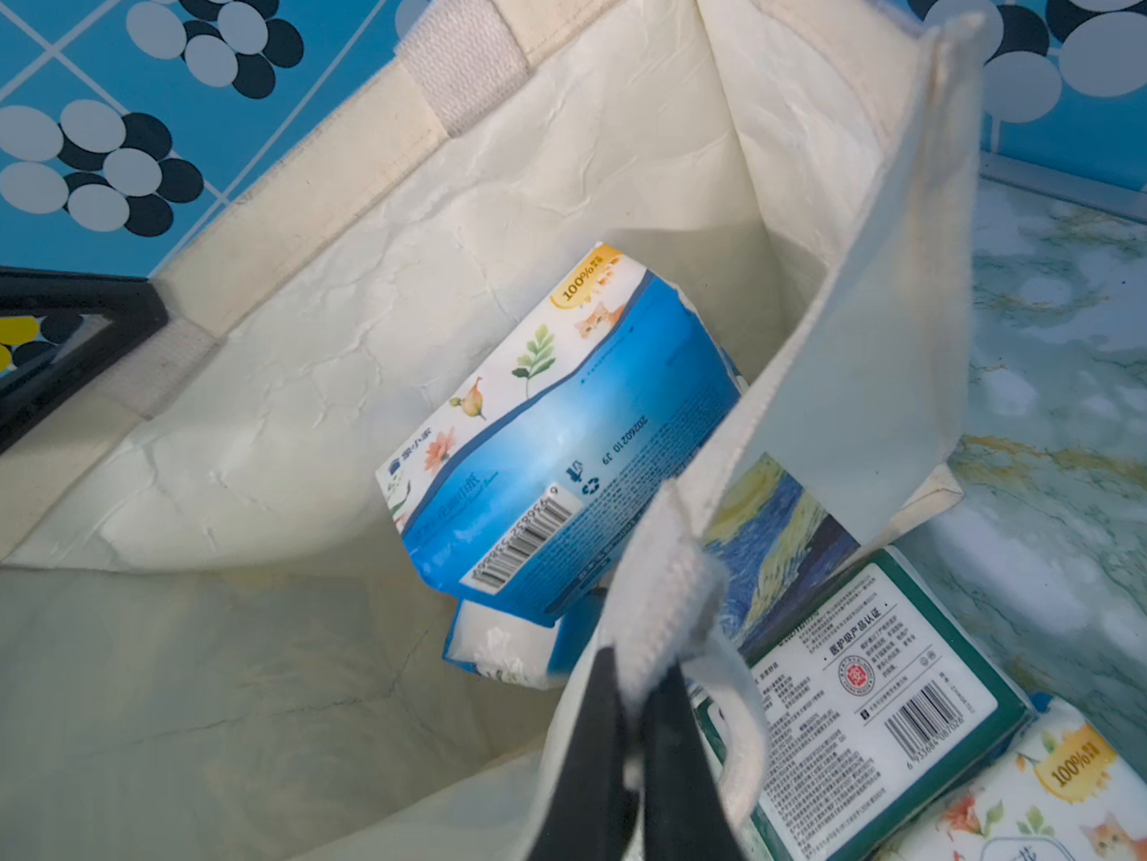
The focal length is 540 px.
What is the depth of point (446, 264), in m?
0.226
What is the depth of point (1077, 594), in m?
0.304
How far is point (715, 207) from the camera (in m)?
0.250
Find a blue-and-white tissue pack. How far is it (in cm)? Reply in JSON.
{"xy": [519, 485], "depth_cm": 19.5}
